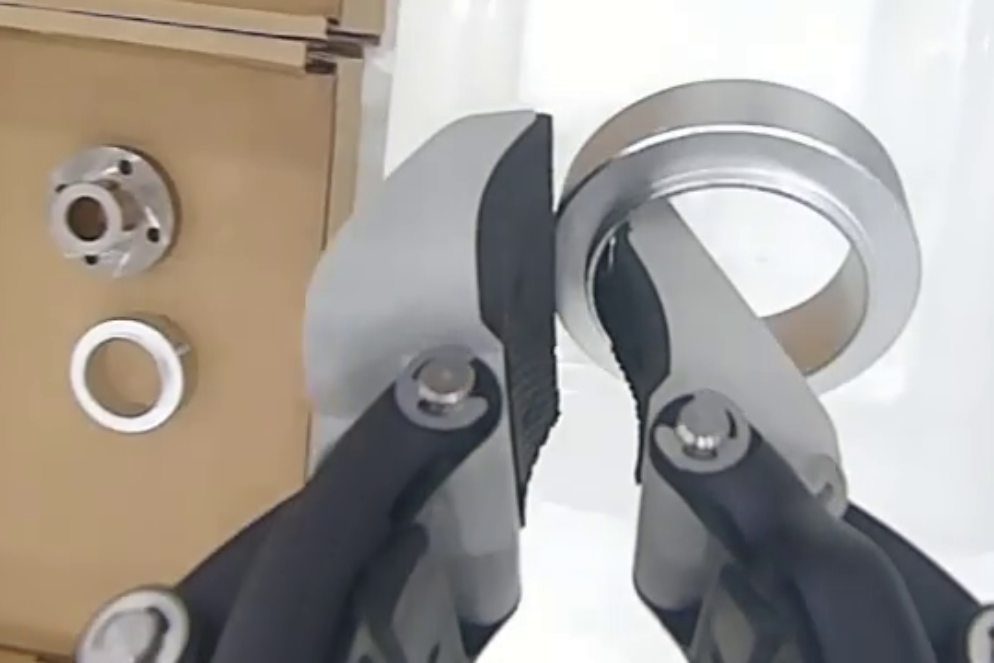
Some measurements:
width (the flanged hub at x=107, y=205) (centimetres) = 5
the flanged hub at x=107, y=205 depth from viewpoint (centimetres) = 35
